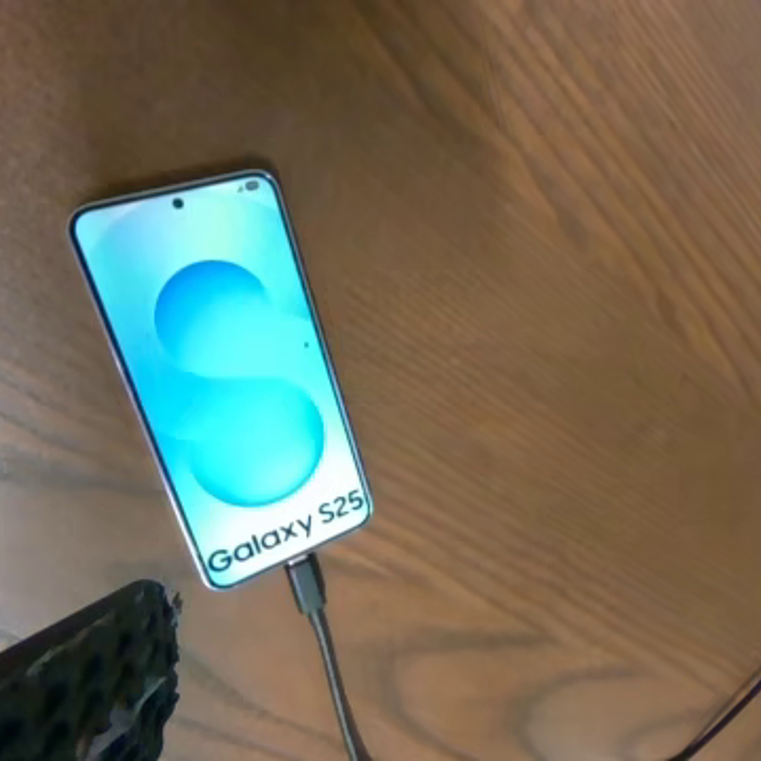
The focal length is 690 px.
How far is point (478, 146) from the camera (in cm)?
30.0
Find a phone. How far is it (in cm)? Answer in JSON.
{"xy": [187, 246], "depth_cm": 23.4}
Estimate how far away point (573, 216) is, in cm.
33.4
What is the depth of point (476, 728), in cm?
35.0
